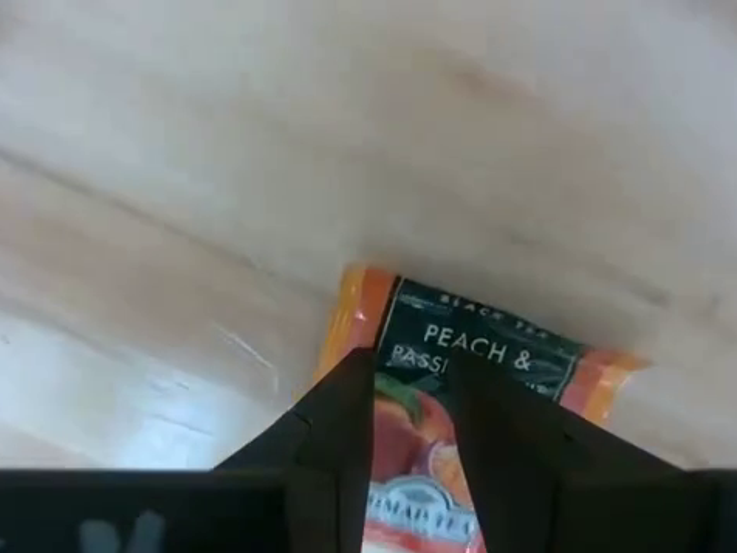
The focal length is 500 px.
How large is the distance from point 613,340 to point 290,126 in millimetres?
79

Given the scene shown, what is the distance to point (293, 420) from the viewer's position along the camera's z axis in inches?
2.82

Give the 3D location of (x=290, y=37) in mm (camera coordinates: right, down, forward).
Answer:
(-14, -42, 88)

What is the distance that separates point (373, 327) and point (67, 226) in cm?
7.0

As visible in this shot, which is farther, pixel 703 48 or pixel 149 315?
pixel 149 315

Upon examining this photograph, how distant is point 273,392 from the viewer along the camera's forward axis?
0.398ft

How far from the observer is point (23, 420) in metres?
0.13

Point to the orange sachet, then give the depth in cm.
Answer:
[398, 437], 11.1 cm

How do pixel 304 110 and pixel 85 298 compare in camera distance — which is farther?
pixel 85 298

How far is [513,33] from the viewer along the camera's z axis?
0.275 ft

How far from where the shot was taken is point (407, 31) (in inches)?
3.36

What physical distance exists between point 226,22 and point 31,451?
12.8 centimetres

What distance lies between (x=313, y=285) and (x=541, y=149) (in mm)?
52

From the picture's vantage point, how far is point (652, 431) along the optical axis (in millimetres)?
115

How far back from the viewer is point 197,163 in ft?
0.33

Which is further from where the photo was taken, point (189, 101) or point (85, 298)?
point (85, 298)

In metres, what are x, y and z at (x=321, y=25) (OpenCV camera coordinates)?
(-0.008, -0.043, 0.086)

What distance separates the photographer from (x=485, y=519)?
8.4 centimetres
